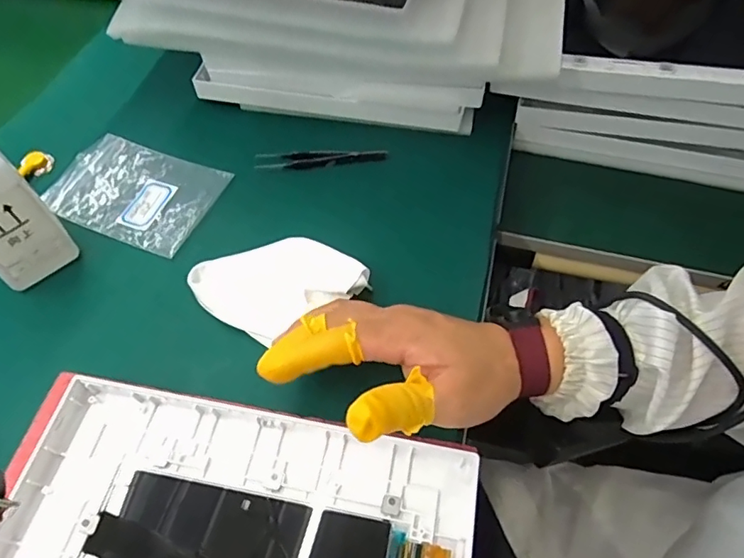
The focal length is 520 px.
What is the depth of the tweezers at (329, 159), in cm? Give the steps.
Edge pixels: (256, 158), (387, 157)
Actual size across the line of sight ≈ 11.6 cm
Size in pixels = √((387 − 256)² + (158 − 157)²) = 131 px
Distance = focal length × actual size / size in pixels = 520 × 11.6 / 131 = 46.0 cm
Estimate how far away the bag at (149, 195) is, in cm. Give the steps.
Edge pixels: (41, 196), (233, 175)
Actual size across the line of sight ≈ 16.5 cm
Size in pixels = √((233 − 41)² + (196 − 175)²) = 193 px
Distance = focal length × actual size / size in pixels = 520 × 16.5 / 193 = 44.5 cm
